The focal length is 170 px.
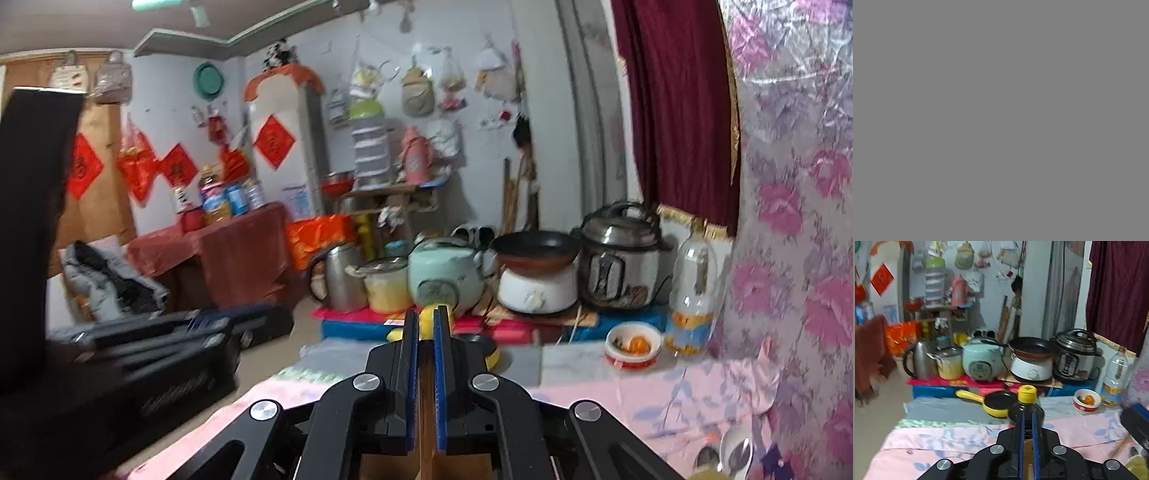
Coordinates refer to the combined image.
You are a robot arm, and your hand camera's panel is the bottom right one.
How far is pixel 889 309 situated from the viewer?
1.836 m

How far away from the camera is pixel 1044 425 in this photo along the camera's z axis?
553 millimetres

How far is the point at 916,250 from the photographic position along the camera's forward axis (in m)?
1.822

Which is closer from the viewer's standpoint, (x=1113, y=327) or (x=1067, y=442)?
(x=1067, y=442)

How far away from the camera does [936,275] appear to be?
5.625 feet

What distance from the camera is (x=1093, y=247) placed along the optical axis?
2.622 feet

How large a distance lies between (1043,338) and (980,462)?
2285 mm

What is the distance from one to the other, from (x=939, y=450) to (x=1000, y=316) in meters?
2.084

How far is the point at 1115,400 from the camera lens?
0.617 m

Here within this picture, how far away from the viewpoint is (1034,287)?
6.574 feet

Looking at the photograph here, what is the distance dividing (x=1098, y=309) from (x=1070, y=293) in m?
1.345

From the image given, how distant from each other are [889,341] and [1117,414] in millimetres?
2133

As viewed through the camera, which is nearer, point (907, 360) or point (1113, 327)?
point (1113, 327)

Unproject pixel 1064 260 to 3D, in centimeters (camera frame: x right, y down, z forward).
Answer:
(75.1, -133.1, 185.4)

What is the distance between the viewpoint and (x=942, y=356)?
87.5 cm

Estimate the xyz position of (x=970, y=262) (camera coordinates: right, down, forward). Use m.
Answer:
(-0.453, -1.277, 1.960)

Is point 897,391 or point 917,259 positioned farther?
point 917,259
